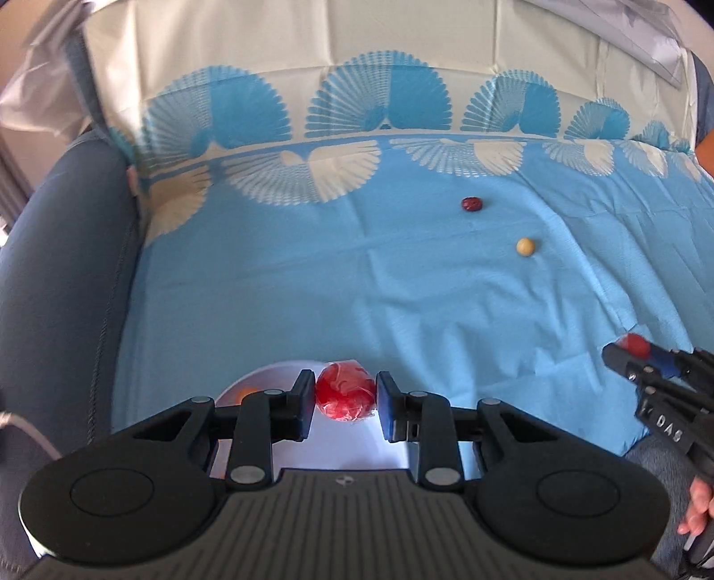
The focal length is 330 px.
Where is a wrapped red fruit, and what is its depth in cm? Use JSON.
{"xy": [344, 396], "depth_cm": 13.4}
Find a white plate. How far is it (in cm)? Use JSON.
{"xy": [267, 374], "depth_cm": 31.1}
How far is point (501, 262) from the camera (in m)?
0.405
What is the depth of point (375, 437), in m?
0.286
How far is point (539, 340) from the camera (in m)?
0.340
